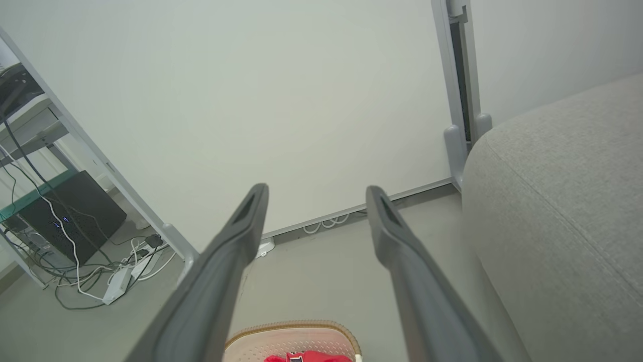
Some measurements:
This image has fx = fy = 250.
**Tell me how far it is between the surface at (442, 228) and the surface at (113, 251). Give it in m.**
I get 1.79 m.

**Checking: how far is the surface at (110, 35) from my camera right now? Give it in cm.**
Around 55 cm.

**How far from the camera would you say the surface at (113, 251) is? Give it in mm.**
1445 mm or so.

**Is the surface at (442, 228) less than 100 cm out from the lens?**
Yes

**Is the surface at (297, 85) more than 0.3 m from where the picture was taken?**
Yes

